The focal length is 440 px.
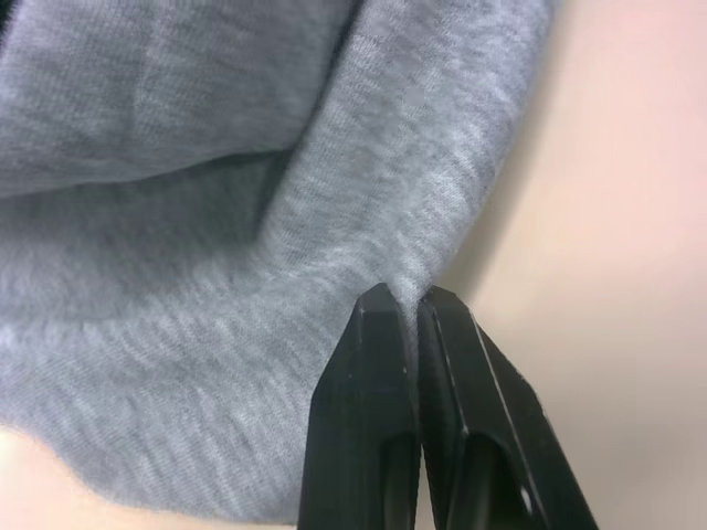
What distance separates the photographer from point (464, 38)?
0.328ft

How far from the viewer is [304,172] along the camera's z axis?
4.01 inches

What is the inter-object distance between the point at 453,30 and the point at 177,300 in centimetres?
9.1

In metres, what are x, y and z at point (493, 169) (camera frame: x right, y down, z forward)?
(0.030, -0.021, 0.094)

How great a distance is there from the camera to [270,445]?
8.7 cm

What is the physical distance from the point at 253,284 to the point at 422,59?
0.066m

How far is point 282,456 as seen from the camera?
0.086 m

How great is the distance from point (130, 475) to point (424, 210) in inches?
3.34

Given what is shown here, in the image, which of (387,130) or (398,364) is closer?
(398,364)

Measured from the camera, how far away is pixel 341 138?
0.328 feet

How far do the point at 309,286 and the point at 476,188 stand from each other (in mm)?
42

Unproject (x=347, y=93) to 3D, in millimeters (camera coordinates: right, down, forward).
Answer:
(-1, -39, 98)

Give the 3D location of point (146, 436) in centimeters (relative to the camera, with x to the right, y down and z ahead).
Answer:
(-4.5, 3.7, 9.3)

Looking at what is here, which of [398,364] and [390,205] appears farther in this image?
[390,205]

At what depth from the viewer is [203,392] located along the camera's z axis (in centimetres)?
9.6

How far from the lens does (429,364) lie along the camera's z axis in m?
0.071

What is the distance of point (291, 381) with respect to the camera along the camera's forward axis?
0.093m

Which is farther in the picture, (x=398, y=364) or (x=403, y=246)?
(x=403, y=246)

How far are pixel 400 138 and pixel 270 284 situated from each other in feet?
0.152

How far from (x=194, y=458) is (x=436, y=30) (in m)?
0.108

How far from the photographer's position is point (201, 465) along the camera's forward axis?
0.088m
